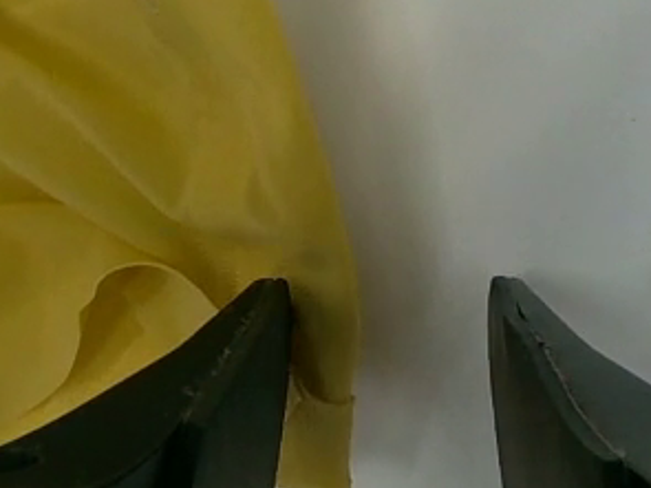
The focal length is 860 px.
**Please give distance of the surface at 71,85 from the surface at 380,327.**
73 mm

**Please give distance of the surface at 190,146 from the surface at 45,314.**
51 mm

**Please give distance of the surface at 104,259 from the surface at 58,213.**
13 mm

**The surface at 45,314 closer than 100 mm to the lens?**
nope

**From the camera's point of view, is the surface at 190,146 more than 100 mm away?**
yep

